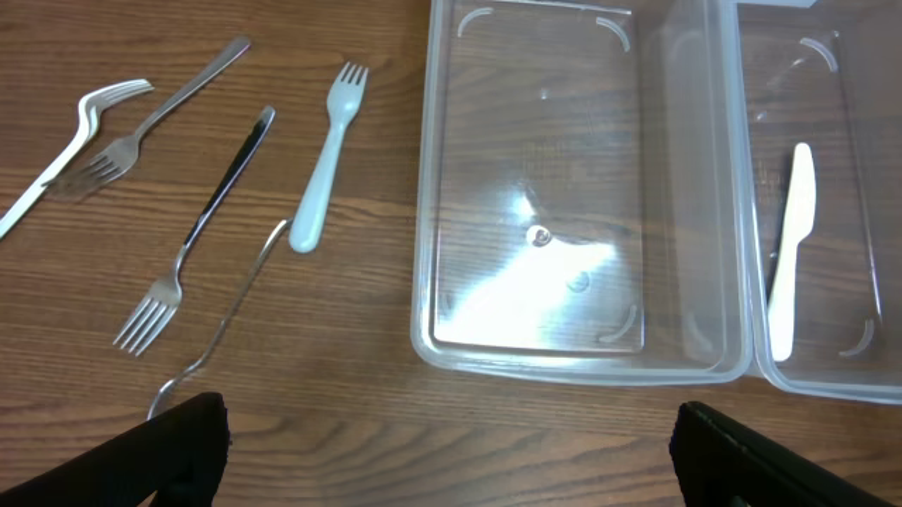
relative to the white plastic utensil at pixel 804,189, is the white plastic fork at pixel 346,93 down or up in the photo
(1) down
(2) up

(2) up

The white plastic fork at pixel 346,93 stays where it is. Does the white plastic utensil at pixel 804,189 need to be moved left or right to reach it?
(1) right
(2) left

(2) left

